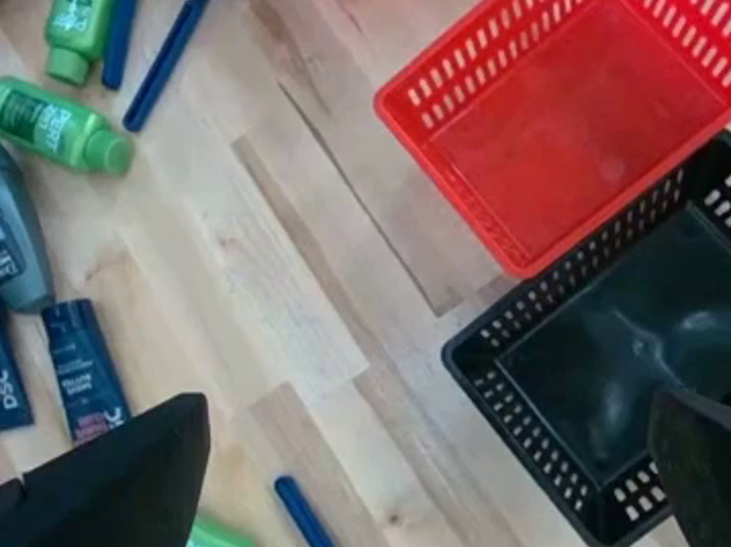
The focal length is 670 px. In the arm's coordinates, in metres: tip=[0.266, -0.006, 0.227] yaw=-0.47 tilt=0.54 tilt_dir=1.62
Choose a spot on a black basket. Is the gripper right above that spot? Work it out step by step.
Black basket: pixel (683, 350)
Going straight down, the gripper lands at: (539, 399)
Error right in the picture ≈ 0.068 m
Error up in the picture ≈ 0.023 m
Picture right, in the arm's axes = (cos(yaw), sin(yaw)) = (cos(-0.47), sin(-0.47)) = (0.892, -0.453)
Picture up, in the arm's axes = (-sin(yaw), cos(yaw)) = (0.453, 0.892)
Move = error right × picture right + error up × picture up = 0.068 × (0.892, -0.453) + 0.023 × (0.453, 0.892) = (0.071, -0.010) m
New position = tip + move = (0.266, -0.006) + (0.071, -0.010) = (0.337, -0.016) m
Length of the move = √(0.071² + (-0.010)²) = 0.072 m
Lined up (within 0.02 m)? 0.072 ≥ 0.02, so no
